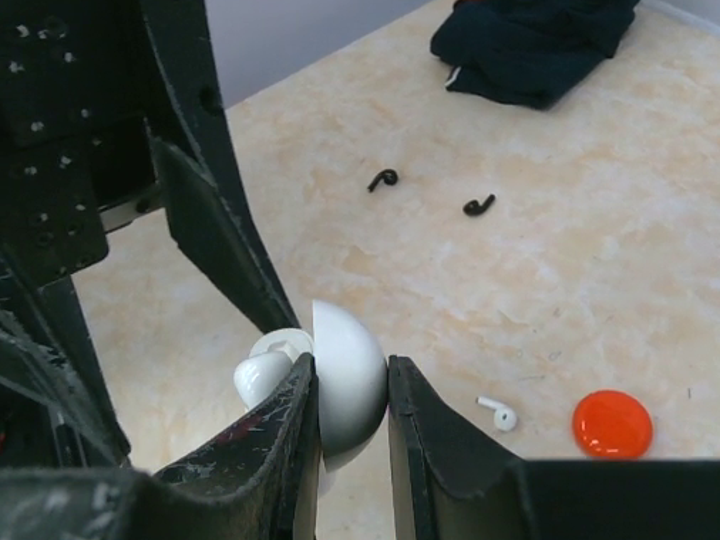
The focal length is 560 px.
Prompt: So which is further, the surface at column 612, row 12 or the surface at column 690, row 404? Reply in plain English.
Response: the surface at column 612, row 12

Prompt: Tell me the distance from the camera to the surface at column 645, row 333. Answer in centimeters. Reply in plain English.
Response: Looks like 40.0 cm.

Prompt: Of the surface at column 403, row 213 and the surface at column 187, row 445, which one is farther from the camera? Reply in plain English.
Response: the surface at column 403, row 213

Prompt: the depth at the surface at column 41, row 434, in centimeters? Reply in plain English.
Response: Roughly 45.2 cm.

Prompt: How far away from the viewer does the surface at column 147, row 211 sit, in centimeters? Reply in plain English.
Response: About 21.4 cm.

